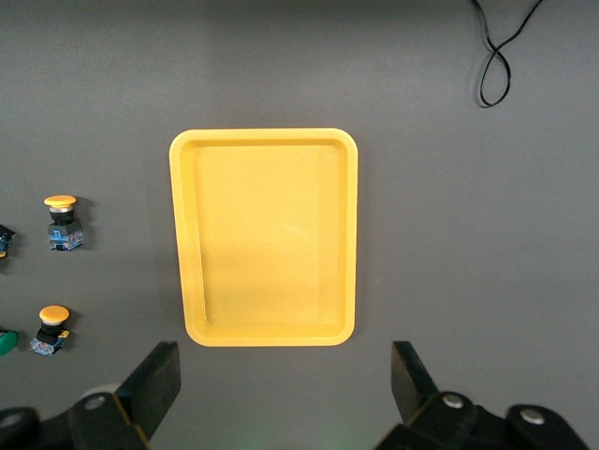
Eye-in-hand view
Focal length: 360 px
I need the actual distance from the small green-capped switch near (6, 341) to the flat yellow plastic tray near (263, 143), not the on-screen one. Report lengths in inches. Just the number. 20.8
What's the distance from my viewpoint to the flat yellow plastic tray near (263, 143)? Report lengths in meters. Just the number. 0.525
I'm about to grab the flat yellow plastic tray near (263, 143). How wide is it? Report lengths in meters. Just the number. 0.265
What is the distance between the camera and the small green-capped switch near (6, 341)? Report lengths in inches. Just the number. 23.0
